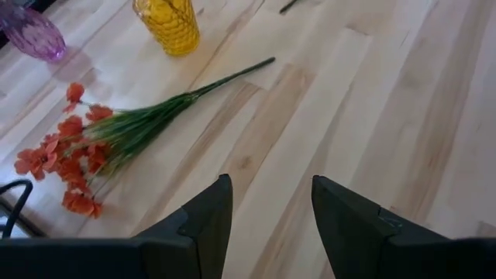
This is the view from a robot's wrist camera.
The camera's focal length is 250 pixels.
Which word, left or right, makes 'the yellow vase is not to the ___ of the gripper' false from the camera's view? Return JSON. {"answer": "left"}
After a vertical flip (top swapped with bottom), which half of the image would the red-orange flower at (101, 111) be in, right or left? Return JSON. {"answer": "left"}
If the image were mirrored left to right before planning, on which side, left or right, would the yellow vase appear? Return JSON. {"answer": "right"}
